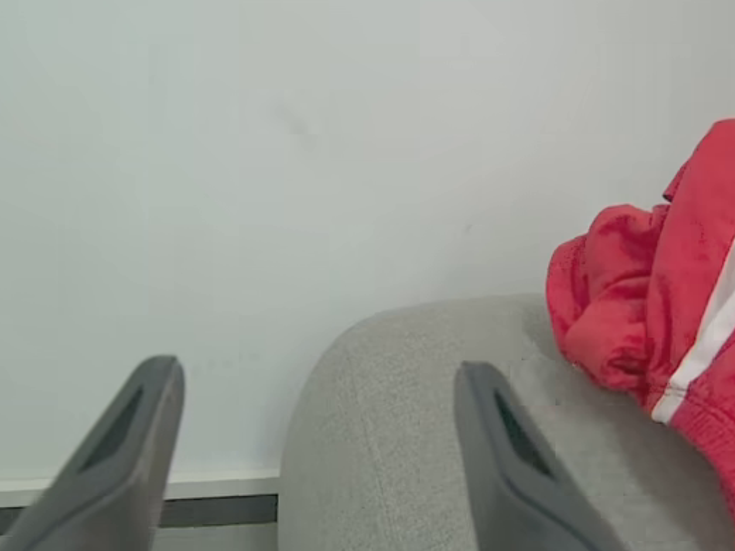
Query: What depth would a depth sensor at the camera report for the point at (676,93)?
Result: 60.6 centimetres, roughly.
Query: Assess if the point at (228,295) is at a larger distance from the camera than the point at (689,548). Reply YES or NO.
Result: YES
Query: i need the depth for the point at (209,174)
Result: The point at (209,174) sits about 57.1 centimetres away.
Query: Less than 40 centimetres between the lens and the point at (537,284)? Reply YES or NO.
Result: NO
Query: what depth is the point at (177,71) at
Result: It's 53.3 centimetres away.
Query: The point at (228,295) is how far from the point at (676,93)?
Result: Looks like 42.2 centimetres.
